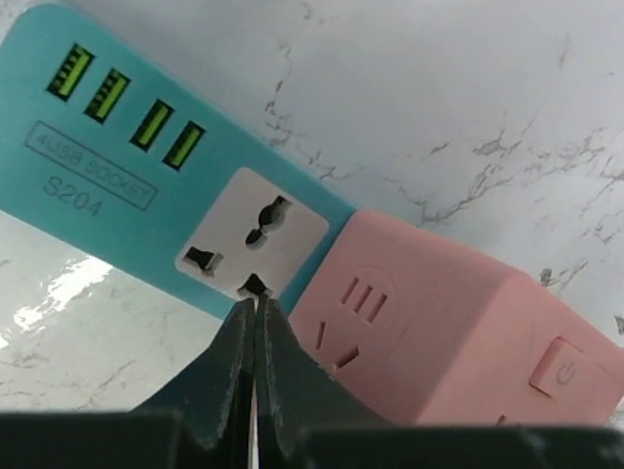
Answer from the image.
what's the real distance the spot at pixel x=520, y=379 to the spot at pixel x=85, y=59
4.9 inches.
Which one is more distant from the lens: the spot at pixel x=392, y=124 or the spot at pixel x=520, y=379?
The spot at pixel x=392, y=124.
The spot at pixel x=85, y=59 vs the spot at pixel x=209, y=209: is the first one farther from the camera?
No.
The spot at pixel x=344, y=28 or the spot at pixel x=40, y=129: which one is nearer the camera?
The spot at pixel x=40, y=129.
